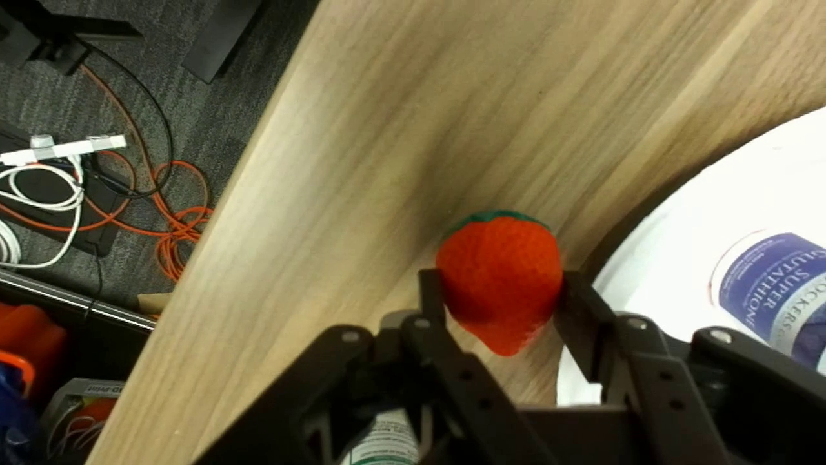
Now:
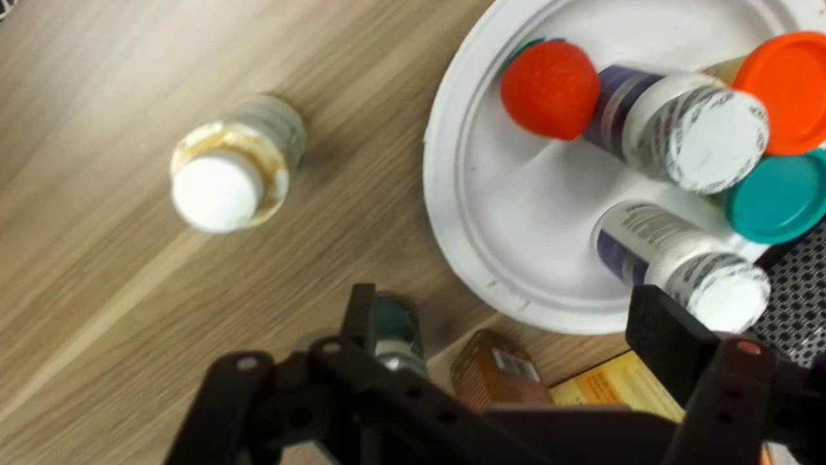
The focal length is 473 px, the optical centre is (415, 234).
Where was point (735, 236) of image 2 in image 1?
out of view
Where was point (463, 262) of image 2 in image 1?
out of view
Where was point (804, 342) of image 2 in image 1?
out of view
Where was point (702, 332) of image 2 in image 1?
on the gripper
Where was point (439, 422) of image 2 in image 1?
on the gripper
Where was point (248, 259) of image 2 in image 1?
out of view
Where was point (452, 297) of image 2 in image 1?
out of view
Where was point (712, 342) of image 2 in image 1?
on the gripper
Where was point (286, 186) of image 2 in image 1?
out of view
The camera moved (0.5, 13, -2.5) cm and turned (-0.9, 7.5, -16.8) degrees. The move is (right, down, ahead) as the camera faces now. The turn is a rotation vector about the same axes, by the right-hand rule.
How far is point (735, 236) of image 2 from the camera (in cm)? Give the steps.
In image 1: out of view, so can't triangulate
Depth ≈ 27.2 cm
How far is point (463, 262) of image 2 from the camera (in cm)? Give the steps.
In image 1: out of view, so can't triangulate
Depth ≈ 26.2 cm
